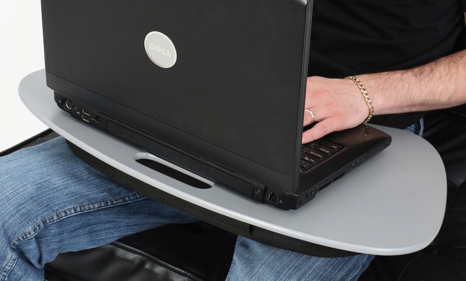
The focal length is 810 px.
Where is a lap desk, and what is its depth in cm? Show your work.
Position in the image: (327, 221)
Opposite edges: (22, 98), (440, 217)
Apparent size = √((440 − 22)² + (217 − 98)²) = 435 px
Real size ≈ 51.2 cm
Depth = focal length × real size / apparent size = 810 × 51.2 / 435 = 95.3 cm
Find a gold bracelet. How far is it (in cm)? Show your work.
Position in the image: (365, 96)
Opposite edges: (353, 76), (371, 117)
Apparent size = √((371 − 353)² + (117 − 76)²) = 45 px
Real size ≈ 6.2 cm
Depth = focal length × real size / apparent size = 810 × 6.2 / 45 = 111.6 cm
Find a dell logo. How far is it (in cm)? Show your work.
Position in the image: (160, 49)
Opposite edges: (149, 32), (172, 66)
Apparent size = √((172 − 149)² + (66 − 32)²) = 41 px
Real size ≈ 4.5 cm
Depth = focal length × real size / apparent size = 810 × 4.5 / 41 = 88.9 cm
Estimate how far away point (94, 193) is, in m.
1.13
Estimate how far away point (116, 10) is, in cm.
92.8
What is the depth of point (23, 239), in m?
1.09
